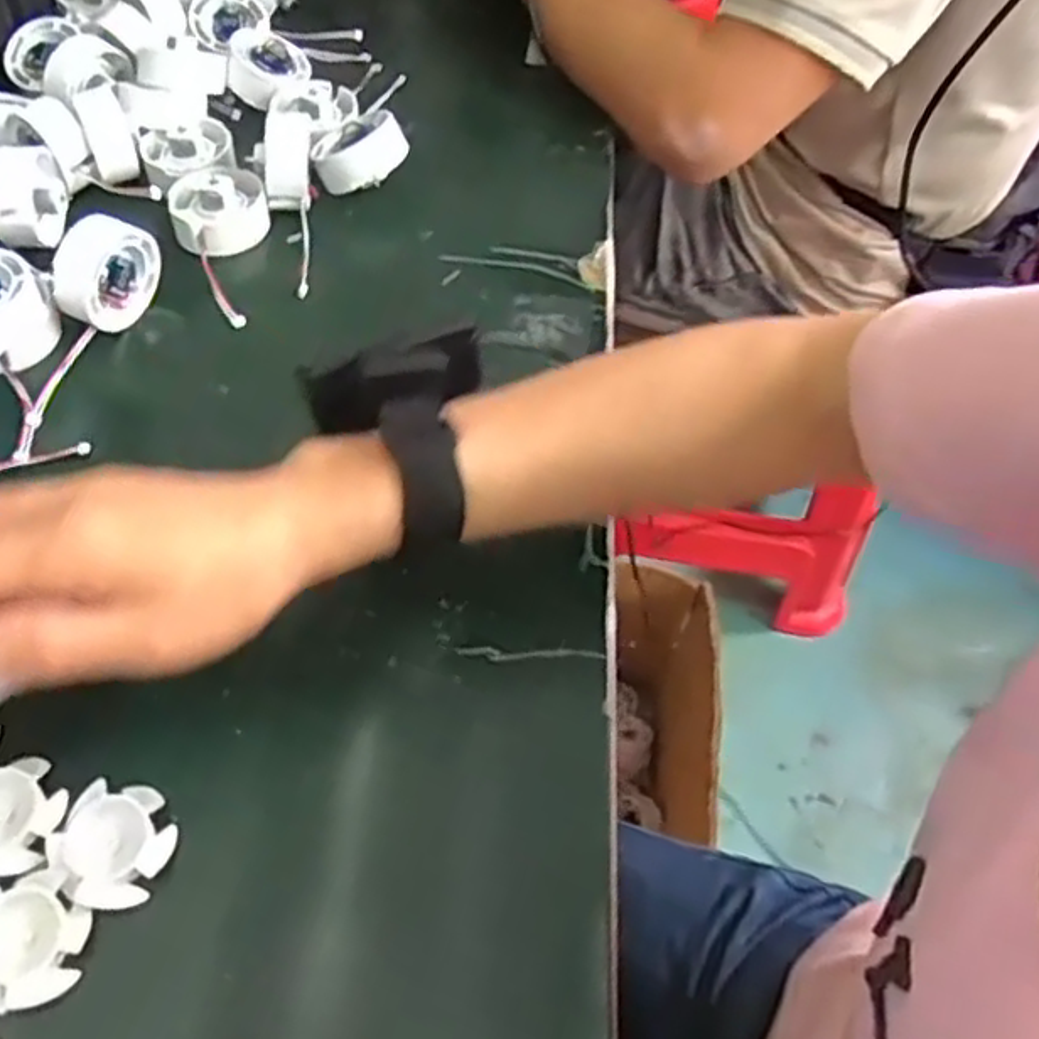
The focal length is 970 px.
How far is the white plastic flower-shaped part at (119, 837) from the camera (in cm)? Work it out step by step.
Edge pixels: (45, 843), (177, 843)
Physical size ~ 4.6 cm
Size in the image = 177 - 45 = 132 px
Distance = focal length * physical size / size in the image = 970 * 4.6 / 132 = 33.8 cm
